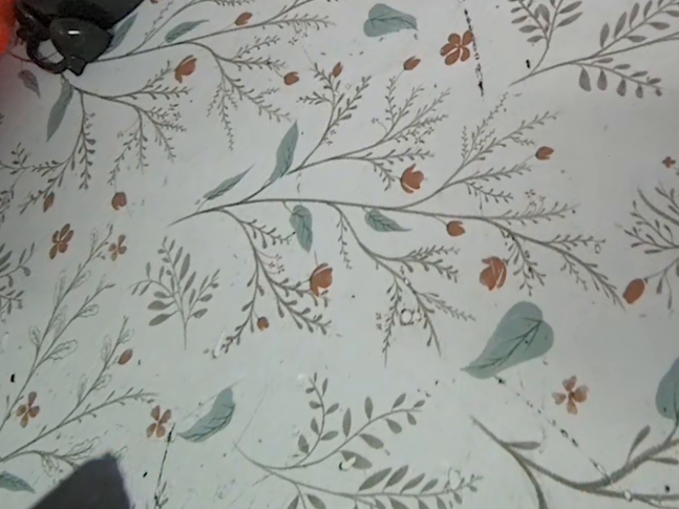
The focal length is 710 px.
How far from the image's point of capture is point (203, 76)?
0.398 metres

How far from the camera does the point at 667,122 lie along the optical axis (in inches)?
9.41

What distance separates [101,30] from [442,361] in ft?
1.029

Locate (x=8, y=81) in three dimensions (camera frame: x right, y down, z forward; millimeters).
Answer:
(-215, -113, 507)

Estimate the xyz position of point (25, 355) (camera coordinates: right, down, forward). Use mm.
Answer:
(-150, 41, 401)

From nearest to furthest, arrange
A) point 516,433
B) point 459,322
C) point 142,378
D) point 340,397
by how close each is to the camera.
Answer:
point 516,433, point 459,322, point 340,397, point 142,378

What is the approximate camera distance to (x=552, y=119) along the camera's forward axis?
0.267m

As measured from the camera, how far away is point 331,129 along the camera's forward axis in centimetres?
33.3

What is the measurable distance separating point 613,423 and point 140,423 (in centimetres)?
20.5

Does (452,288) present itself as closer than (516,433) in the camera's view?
No

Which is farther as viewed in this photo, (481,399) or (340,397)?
(340,397)

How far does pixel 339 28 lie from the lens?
1.152ft

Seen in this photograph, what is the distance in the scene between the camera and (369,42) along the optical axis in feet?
1.105

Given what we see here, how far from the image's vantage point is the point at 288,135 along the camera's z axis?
347 mm

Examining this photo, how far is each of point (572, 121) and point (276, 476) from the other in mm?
168

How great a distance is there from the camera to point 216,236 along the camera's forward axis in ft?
1.157

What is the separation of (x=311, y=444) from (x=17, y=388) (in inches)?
7.04

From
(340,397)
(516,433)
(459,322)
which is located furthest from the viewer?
(340,397)

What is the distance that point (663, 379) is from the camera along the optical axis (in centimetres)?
21.9

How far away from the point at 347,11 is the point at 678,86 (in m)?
0.176

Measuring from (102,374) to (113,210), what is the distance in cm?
8.1

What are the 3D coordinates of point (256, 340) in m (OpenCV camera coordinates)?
(-0.031, 0.030, 0.319)
